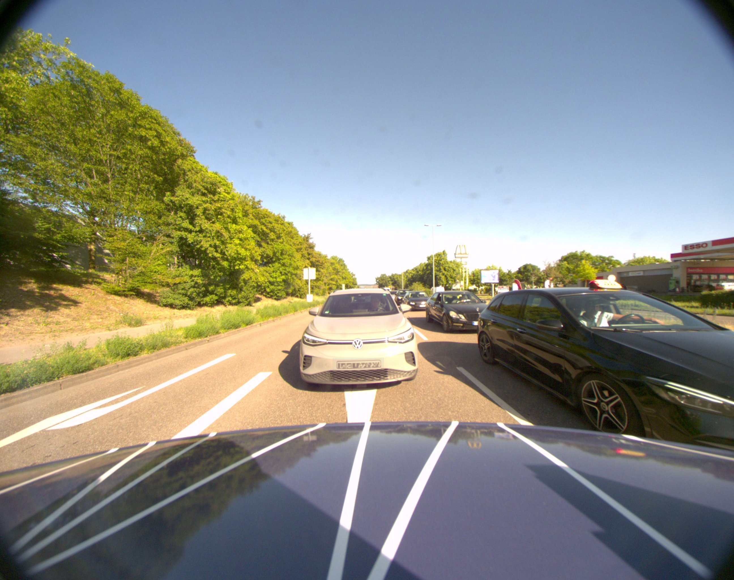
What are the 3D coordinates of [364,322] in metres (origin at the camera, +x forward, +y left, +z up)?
(4.60, 0.06, -0.54)

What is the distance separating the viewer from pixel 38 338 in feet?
25.5

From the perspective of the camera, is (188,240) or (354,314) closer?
(354,314)

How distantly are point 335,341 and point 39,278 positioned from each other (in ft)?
52.7

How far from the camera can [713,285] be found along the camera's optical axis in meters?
34.4

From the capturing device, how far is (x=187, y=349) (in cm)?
771

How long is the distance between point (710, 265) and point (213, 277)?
58339 millimetres

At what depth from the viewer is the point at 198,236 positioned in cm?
1395

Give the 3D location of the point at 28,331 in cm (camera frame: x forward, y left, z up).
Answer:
(814, 1075, -122)

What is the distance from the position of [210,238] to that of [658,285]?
183 feet

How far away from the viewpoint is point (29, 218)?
9207 millimetres

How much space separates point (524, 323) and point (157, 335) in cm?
1027

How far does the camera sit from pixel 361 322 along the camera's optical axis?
4.63m

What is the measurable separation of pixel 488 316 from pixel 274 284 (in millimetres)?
27818

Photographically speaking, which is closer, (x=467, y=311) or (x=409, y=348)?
(x=409, y=348)

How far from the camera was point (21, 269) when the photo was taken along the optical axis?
11.0 meters

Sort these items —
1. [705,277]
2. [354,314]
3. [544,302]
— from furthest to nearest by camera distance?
[705,277]
[354,314]
[544,302]

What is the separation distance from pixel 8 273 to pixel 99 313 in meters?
4.19

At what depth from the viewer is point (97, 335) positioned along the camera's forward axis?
9.13 m

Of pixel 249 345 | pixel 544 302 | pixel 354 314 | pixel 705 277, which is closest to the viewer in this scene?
pixel 544 302

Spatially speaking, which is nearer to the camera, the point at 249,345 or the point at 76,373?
the point at 76,373

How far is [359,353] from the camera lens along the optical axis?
142 inches

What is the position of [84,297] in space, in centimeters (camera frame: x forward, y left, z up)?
(1155, 1274, -19)
